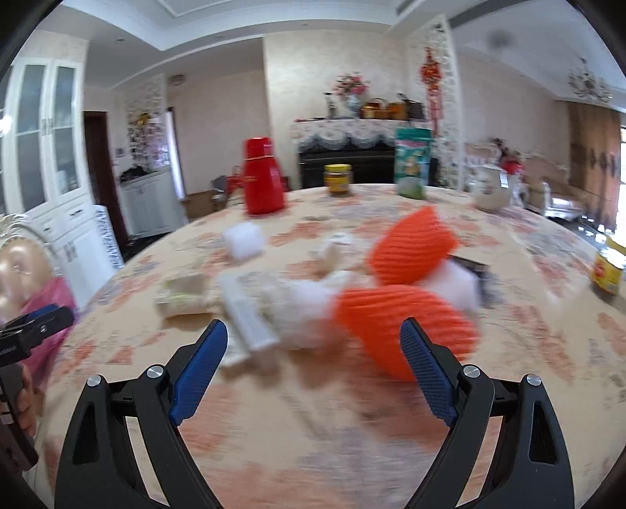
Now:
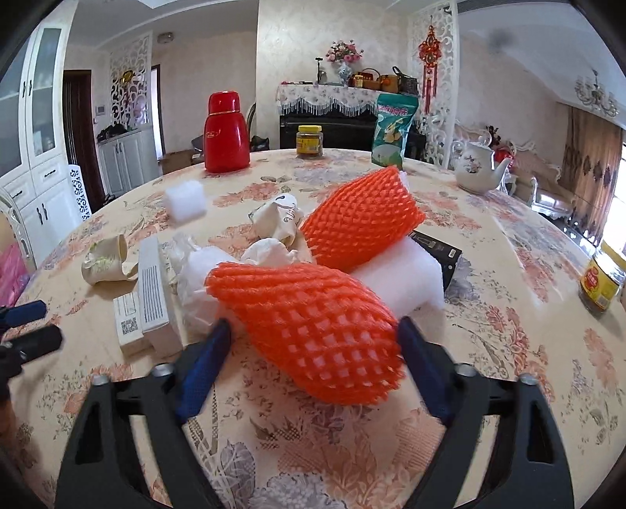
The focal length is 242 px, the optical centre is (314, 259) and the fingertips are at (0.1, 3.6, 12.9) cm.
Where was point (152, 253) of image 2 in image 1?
[234, 288]
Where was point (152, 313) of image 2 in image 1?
[254, 338]
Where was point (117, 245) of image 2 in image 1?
[199, 282]
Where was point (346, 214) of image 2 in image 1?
[402, 247]
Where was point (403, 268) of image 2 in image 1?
[447, 284]
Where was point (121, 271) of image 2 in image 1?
[200, 304]
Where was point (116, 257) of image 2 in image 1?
[196, 293]
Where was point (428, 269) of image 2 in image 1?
[465, 282]
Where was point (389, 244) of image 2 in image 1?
[435, 267]
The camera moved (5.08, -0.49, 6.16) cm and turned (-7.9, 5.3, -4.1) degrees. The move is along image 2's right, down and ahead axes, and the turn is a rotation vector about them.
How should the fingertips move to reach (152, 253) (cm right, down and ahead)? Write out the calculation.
Same point in image 1: (234, 288)
Lens distortion: too large to triangulate
Depth by eye: about 22.3 cm
Right of the camera: about -18.0 cm
Down from the camera: about -0.7 cm
Offset = (right, down, depth) - fingertips = (-18.0, -0.7, 22.3) - (0.1, 3.6, 12.9) = (-18.1, -4.3, 9.4) cm
Between the fingers? no
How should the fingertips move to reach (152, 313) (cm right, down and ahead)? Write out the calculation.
Same point in image 1: (254, 338)
Lens distortion: too large to triangulate
Depth by eye: about 15.4 cm
Right of the camera: about -12.7 cm
Down from the camera: about 4.3 cm
Offset = (right, down, depth) - fingertips = (-12.7, 4.3, 15.4) - (0.1, 3.6, 12.9) = (-12.8, 0.7, 2.5) cm
Between the fingers? no
